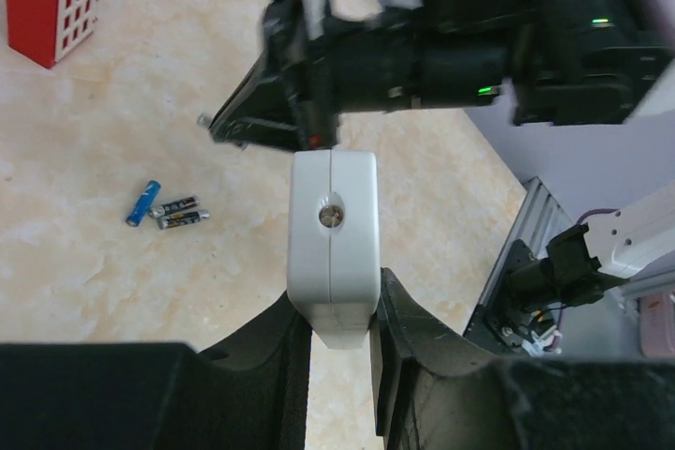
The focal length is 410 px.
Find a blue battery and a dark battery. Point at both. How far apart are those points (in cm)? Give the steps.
Blue battery: pixel (154, 187), depth ≈ 34.0 cm
Dark battery: pixel (181, 219), depth ≈ 34.5 cm
Difference across the image ≈ 3.5 cm
Depth difference = 34.5 - 34.0 = 0.5 cm
Total distance = √(difference across the image² + depth difference²) = √(3.5² + 0.5²) = 3.5 cm
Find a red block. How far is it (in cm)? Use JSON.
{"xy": [52, 23], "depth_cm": 30.2}
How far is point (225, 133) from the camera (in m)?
0.31
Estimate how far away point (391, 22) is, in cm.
24.0
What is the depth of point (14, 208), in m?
0.28
